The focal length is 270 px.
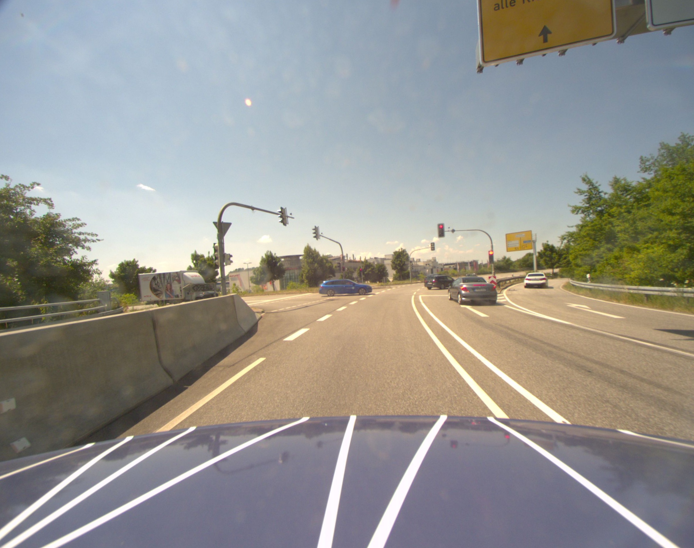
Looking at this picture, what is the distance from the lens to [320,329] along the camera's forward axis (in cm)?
867

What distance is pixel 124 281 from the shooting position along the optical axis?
4850cm

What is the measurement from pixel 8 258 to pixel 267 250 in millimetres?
44646

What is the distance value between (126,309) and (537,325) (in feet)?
56.7

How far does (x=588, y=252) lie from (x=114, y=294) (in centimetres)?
3190

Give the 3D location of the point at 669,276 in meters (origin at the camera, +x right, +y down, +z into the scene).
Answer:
(14.63, 0.10, 11.75)

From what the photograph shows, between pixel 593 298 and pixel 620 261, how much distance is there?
3.66m

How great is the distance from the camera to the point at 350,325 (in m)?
8.99

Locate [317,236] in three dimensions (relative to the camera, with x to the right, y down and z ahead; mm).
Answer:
(-2751, -3573, 25982)

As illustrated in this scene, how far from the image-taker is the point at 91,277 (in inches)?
395

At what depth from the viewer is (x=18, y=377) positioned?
2.43 meters

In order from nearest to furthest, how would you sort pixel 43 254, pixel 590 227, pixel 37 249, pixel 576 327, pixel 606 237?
pixel 576 327
pixel 37 249
pixel 43 254
pixel 606 237
pixel 590 227

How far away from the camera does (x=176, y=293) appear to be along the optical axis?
25.3 metres

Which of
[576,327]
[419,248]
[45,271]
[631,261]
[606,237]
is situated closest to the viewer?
[576,327]

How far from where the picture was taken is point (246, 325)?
28.0 ft

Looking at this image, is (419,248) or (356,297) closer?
(356,297)

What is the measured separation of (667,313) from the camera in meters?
9.45

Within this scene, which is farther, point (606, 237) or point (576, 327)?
point (606, 237)

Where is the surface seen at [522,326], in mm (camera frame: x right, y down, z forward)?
(5303, 1589, 7886)

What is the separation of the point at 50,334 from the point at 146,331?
479 cm

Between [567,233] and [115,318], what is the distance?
33664mm

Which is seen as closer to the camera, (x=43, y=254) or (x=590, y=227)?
(x=43, y=254)

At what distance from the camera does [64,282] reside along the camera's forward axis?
9.57 meters
